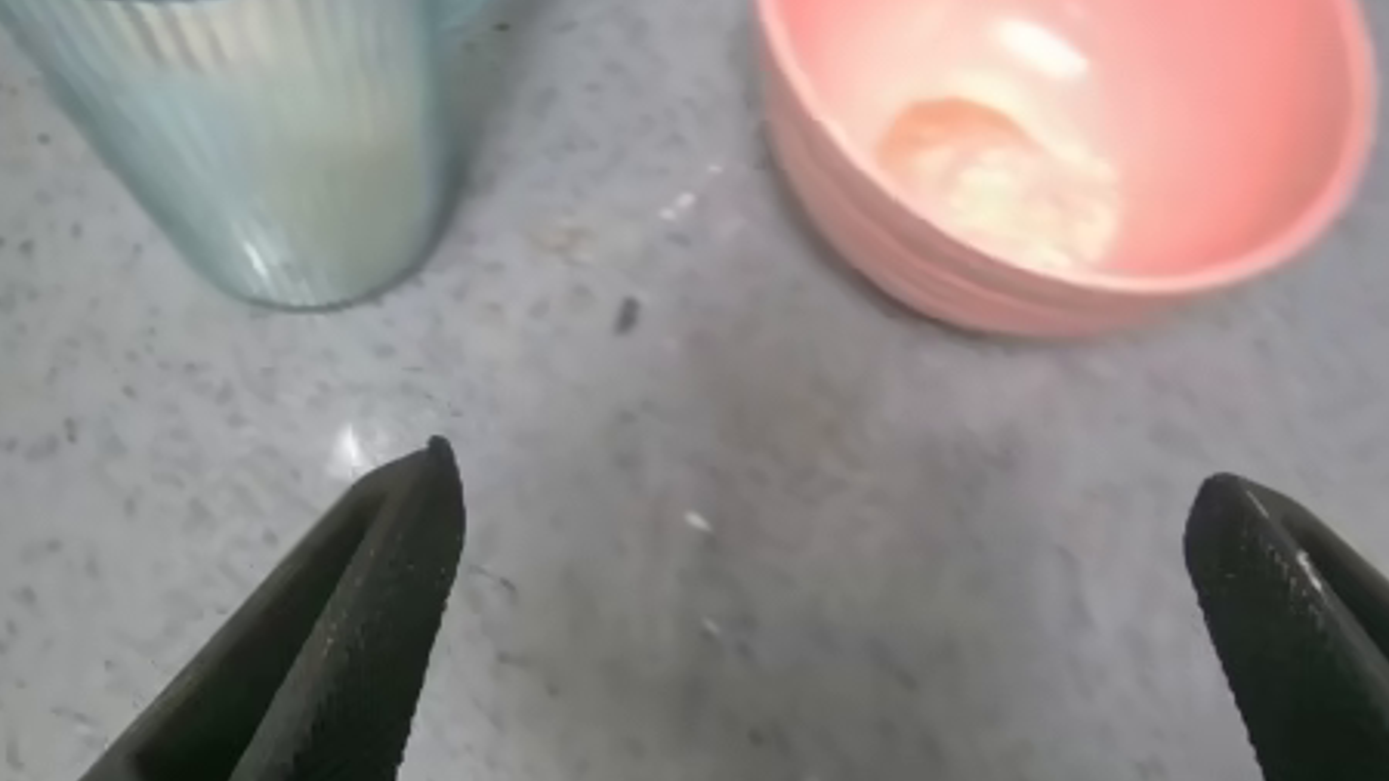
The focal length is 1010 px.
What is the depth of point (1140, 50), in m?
0.28
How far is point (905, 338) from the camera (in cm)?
27.8
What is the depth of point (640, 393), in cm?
25.9
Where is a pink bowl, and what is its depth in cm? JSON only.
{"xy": [1072, 140], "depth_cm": 29.3}
